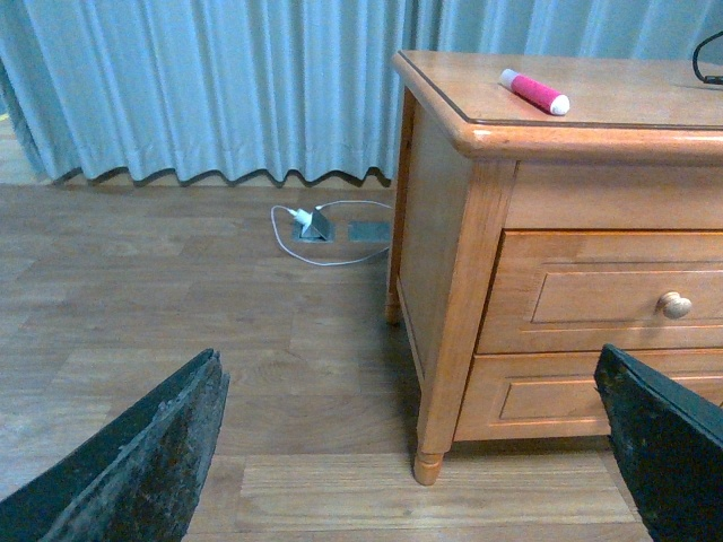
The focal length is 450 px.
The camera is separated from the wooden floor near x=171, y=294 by 100.9 centimetres.
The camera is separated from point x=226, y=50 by 129.2 centimetres.
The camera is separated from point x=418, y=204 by 61.5 centimetres.
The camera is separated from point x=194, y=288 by 102.8 centimetres.
